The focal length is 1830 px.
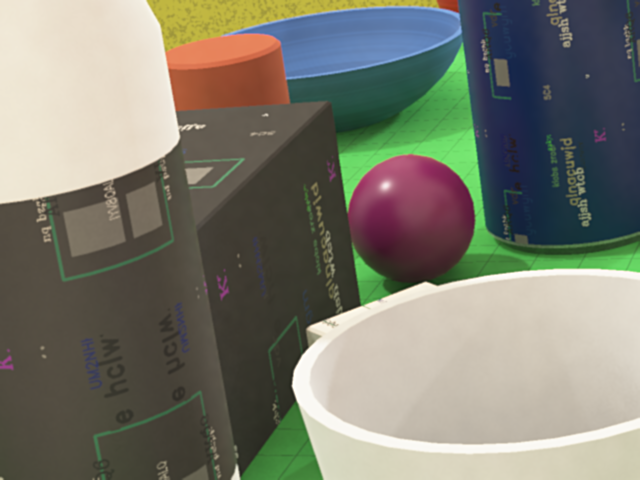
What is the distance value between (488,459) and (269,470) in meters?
0.20

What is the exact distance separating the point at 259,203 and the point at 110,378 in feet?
0.49

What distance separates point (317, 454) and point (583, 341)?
0.07 metres

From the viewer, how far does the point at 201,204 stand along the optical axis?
0.48m

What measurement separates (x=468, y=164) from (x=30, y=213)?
15.73 inches

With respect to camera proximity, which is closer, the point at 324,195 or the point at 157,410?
the point at 157,410

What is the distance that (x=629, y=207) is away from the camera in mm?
610

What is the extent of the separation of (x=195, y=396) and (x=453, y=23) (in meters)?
0.48

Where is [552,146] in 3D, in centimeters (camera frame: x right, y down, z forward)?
(7.6, -3.1, 60.2)

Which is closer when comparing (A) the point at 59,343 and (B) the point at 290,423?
(A) the point at 59,343

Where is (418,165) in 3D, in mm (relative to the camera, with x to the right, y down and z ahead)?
(32, -24, 598)

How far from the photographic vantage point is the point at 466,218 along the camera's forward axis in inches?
23.54

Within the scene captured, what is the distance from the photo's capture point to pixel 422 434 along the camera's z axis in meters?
0.37

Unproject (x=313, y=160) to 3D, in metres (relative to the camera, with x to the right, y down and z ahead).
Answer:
(-0.002, -0.024, 0.554)

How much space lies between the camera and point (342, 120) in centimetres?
79.0

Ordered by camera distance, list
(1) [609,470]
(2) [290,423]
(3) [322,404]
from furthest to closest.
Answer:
(2) [290,423] → (3) [322,404] → (1) [609,470]

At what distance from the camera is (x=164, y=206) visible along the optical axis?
369 mm

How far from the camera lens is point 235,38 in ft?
2.18

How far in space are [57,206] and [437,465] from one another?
0.10 m

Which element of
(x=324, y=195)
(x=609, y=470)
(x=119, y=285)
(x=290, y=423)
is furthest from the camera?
(x=324, y=195)

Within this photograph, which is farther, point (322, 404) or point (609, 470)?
point (322, 404)

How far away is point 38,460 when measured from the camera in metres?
0.37

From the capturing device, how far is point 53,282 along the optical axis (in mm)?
358
